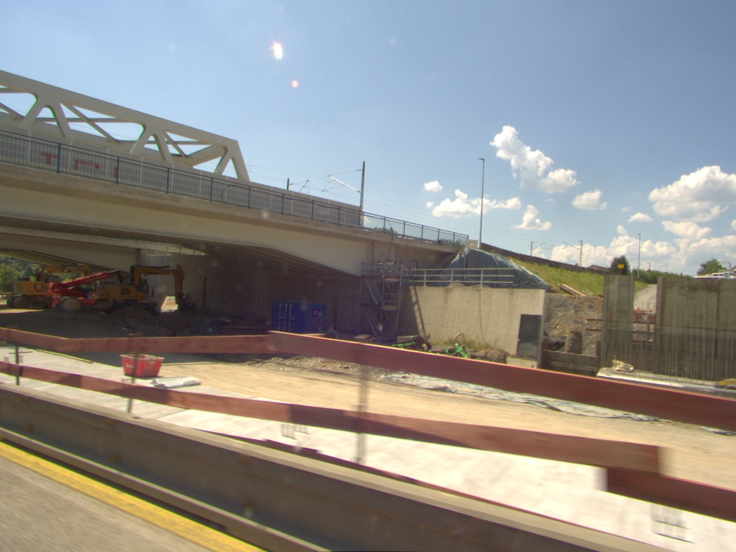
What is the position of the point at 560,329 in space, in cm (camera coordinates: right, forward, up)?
(1324, 3098, -355)

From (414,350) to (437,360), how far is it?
3461mm

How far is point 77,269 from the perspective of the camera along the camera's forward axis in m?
44.5

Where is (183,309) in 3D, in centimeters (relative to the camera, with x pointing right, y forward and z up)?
(-1776, 4322, -312)

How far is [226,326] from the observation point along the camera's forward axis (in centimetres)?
3336

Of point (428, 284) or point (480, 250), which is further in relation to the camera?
point (480, 250)

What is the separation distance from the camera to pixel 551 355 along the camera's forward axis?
2687 cm

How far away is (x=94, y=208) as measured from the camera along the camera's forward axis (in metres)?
21.8

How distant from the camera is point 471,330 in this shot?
28.5 metres

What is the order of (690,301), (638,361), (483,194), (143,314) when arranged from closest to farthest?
(690,301) < (638,361) < (143,314) < (483,194)

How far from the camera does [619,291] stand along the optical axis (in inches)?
993

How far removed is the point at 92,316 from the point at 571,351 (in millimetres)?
32254

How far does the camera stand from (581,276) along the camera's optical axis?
59059mm

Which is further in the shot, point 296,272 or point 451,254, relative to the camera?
point 451,254

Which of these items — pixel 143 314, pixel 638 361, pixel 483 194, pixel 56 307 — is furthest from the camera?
pixel 483 194

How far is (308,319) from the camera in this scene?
28.8 m

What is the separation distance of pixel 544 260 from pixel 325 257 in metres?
32.5

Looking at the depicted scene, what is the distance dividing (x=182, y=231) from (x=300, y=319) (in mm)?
8565

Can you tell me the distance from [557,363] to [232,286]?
29.1 meters

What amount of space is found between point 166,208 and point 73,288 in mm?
24523

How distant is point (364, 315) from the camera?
115ft

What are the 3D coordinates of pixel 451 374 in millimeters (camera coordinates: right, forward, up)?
(3697, 19921, -4186)

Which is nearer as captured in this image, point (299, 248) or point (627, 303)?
point (627, 303)
